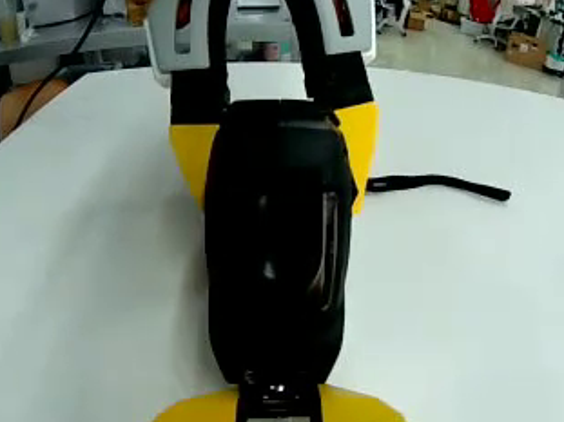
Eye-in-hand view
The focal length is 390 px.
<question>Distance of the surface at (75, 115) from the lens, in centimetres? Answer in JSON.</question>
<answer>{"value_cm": 33.6}</answer>
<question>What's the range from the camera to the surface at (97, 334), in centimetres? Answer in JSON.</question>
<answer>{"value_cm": 14.8}</answer>
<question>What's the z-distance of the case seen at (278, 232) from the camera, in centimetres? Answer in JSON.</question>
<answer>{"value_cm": 9.7}</answer>
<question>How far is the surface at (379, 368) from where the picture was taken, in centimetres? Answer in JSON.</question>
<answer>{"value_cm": 14.0}</answer>
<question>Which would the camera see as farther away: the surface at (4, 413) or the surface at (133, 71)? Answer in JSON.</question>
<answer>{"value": "surface at (133, 71)"}</answer>
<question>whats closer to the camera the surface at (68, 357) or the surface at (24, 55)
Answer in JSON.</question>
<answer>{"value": "surface at (68, 357)"}</answer>
